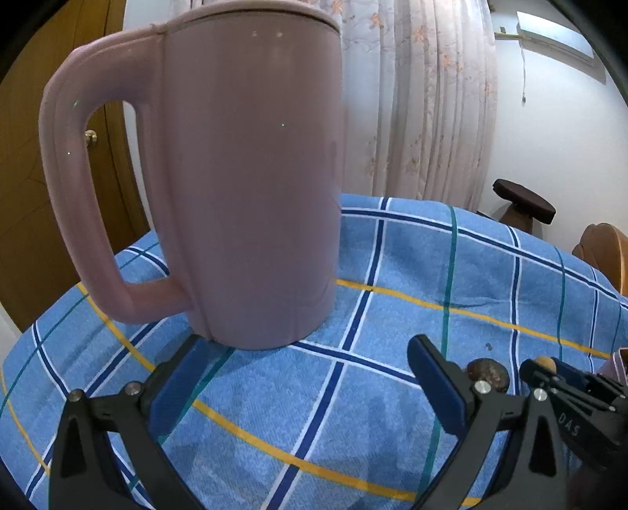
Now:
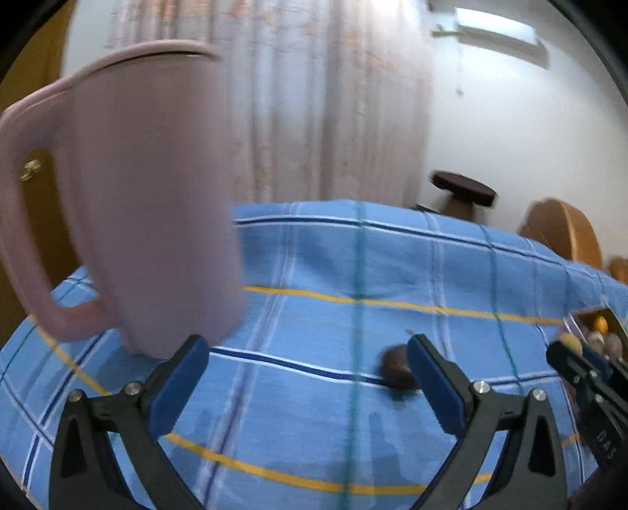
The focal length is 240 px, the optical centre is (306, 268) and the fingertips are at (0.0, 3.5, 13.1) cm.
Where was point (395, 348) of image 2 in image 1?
[477, 362]
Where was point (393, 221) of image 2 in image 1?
[480, 230]
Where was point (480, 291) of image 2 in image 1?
[549, 314]
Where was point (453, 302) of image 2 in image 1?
[526, 321]
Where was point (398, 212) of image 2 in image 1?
[485, 221]
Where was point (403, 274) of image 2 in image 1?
[486, 286]
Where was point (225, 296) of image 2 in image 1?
[320, 286]
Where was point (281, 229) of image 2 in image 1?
[375, 224]
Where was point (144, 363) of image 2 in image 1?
[213, 349]
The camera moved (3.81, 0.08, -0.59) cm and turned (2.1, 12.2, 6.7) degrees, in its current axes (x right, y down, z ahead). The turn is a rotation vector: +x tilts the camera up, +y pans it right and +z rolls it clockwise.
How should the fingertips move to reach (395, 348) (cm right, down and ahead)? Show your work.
In image 1: (477, 362)
Lens distortion: too large to triangulate
Depth by eye ≈ 15.5 cm
Right of the camera ≈ 6.3 cm
Down from the camera ≈ 5.7 cm
Offset = (right, down, depth) - fingertips = (6.3, 5.7, 15.5) - (0.0, 3.5, 13.1) = (6.3, 2.2, 2.4) cm
Would the fingertips close on that exact spot? no
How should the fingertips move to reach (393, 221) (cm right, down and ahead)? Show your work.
In image 1: (480, 230)
Lens distortion: too large to triangulate
Depth by eye ≈ 24.1 cm
Right of the camera ≈ 9.2 cm
Down from the camera ≈ -5.0 cm
Offset = (right, down, depth) - fingertips = (9.2, -5.0, 24.1) - (0.0, 3.5, 13.1) = (9.2, -8.5, 11.0) cm
Would the fingertips close on that exact spot? no
